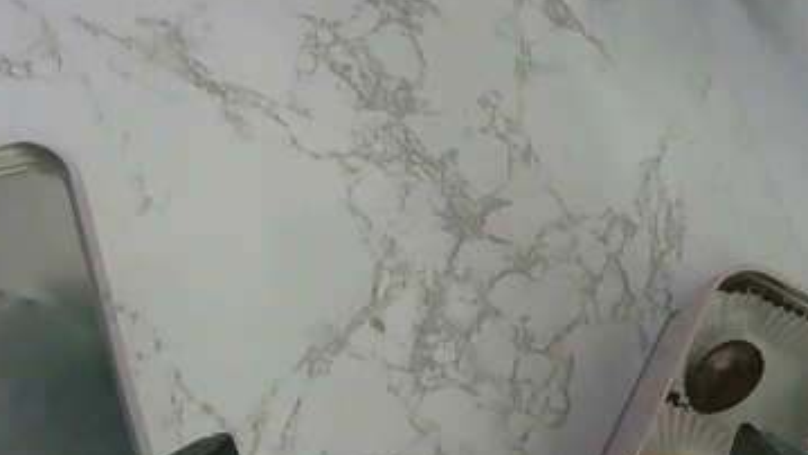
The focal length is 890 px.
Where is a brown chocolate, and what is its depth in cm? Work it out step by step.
Position in the image: (725, 375)
Edge pixels: (702, 355), (745, 398)
Size in the image = √((745 − 702)² + (398 − 355)²) = 61 px
Real size ≈ 2.6 cm
Depth = focal length × real size ÷ size in the image = 890 × 2.6 ÷ 61 = 37.9 cm
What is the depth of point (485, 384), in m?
0.38
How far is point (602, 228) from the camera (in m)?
0.41
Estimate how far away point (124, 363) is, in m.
0.37
